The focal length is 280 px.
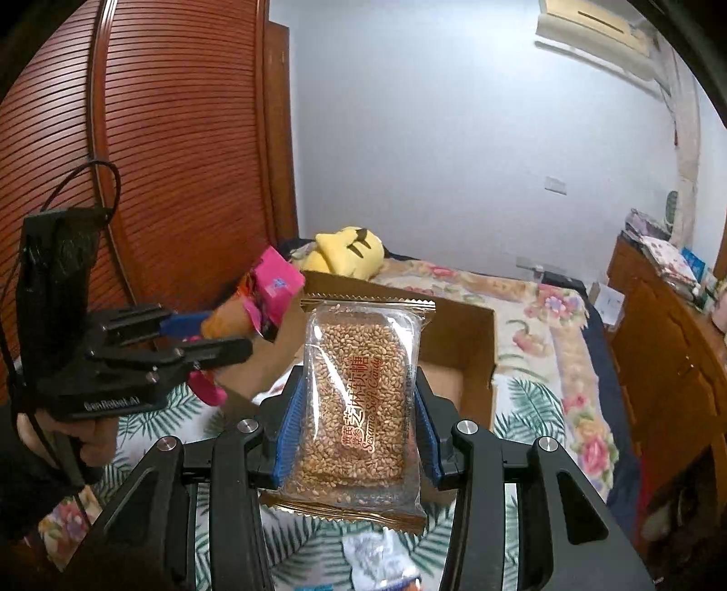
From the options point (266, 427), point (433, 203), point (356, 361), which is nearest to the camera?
point (266, 427)

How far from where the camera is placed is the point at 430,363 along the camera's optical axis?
1.436 feet

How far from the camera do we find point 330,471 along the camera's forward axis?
0.093m

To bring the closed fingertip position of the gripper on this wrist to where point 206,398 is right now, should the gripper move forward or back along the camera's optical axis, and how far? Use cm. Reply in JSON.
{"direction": "forward", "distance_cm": 3.4}

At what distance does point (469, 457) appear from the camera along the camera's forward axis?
6.4 cm

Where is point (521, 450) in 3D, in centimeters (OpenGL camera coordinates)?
(5.2, -4.6, -6.7)

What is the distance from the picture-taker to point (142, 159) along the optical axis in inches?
21.86

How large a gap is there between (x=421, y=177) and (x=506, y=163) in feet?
1.994

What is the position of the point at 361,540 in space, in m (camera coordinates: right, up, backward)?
(0.006, -0.242, -0.208)

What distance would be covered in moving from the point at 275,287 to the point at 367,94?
6.590 ft

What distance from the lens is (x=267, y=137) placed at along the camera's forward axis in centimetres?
100.6

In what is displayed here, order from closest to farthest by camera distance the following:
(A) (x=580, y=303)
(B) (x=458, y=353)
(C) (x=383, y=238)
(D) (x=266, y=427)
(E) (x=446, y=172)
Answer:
(D) (x=266, y=427)
(B) (x=458, y=353)
(A) (x=580, y=303)
(E) (x=446, y=172)
(C) (x=383, y=238)

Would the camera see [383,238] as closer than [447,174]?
No

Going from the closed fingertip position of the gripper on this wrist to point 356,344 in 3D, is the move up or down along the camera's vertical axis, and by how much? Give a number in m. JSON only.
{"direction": "up", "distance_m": 0.018}

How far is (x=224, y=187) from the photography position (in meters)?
0.906

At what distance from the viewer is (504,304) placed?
3.413 feet

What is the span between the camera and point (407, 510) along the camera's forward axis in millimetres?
81

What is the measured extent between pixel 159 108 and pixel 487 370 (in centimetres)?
102.2

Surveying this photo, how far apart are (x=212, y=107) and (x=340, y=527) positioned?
1.152 m

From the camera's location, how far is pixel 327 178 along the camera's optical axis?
6.717 ft

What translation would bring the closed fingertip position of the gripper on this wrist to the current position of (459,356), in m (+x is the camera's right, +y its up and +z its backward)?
(0.161, -0.049, -0.283)

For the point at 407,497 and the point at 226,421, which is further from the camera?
the point at 226,421

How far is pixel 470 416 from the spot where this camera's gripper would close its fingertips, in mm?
232

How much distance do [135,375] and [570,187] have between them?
2.132 metres

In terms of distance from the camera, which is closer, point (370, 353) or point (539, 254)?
point (370, 353)

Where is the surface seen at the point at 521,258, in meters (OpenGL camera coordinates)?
(1.215, 0.320, -1.769)

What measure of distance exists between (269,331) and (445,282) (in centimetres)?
111.7
